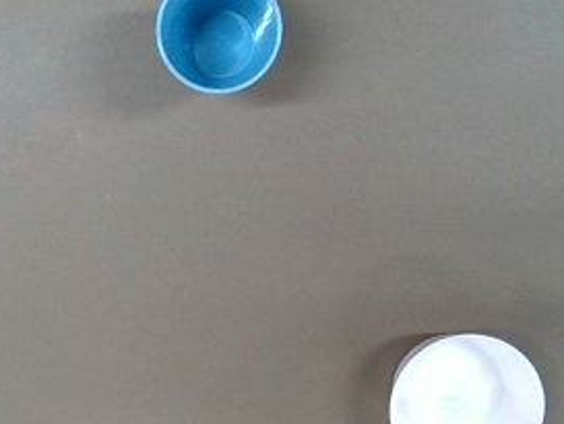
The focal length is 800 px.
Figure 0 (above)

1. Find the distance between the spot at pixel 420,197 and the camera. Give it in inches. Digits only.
26.1
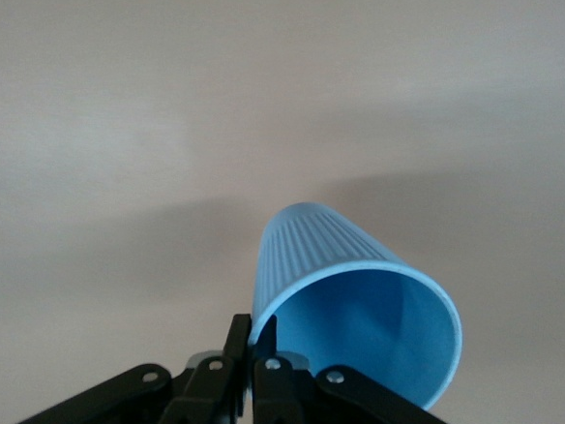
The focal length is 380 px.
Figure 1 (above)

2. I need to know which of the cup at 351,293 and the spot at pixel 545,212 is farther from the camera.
spot at pixel 545,212
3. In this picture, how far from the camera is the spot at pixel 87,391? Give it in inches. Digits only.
4.0
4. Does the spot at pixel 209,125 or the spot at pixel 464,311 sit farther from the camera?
spot at pixel 464,311
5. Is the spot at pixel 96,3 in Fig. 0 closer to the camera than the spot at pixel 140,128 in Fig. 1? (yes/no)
no
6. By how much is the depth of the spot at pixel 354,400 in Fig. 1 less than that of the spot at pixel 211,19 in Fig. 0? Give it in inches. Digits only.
20.6
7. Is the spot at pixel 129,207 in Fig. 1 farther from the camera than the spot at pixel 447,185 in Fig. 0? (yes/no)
no
